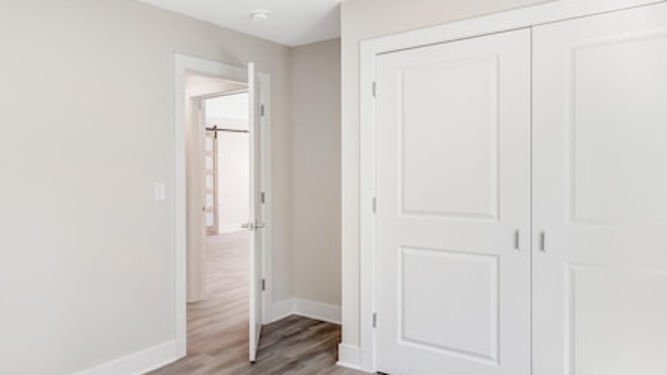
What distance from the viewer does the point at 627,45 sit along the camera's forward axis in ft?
7.60

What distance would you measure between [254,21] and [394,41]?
1116 mm

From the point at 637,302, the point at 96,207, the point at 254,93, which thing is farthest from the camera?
the point at 254,93

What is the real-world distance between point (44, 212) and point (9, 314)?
55 cm

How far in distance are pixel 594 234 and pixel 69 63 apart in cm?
291

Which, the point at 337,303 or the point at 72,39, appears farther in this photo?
the point at 337,303

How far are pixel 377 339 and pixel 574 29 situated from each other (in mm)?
2059

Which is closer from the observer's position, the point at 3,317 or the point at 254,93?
the point at 3,317

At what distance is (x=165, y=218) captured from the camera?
3.21 meters

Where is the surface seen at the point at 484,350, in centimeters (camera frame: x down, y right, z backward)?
(89, 82, -273)

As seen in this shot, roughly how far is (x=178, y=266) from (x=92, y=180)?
85cm

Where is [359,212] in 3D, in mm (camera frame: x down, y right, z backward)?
(158, 161, -3125)

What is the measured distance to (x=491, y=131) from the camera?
2.67 m

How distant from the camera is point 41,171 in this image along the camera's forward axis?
2513 millimetres

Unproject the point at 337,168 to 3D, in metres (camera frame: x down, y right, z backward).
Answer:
(-0.16, 0.02, -4.14)

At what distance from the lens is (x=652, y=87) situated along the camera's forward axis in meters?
2.27

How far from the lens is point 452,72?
9.09 ft

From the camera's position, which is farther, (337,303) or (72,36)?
(337,303)

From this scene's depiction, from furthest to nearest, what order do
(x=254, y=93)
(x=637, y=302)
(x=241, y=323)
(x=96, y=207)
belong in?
(x=241, y=323), (x=254, y=93), (x=96, y=207), (x=637, y=302)

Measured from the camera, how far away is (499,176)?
2.64m

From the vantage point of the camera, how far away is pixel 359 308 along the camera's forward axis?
3.14 metres

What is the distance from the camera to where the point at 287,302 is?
440 centimetres

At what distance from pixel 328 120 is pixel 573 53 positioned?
211cm
